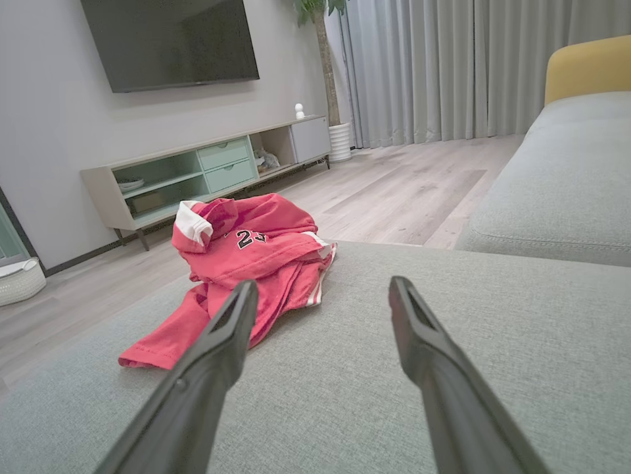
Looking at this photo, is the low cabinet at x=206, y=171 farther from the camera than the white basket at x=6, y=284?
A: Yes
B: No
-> A: Yes
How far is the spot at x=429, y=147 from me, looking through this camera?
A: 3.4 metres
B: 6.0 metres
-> A: 3.4 metres
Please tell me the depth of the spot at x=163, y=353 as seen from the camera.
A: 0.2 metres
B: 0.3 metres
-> B: 0.3 metres
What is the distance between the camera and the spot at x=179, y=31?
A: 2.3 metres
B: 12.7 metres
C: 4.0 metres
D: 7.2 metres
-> A: 2.3 metres
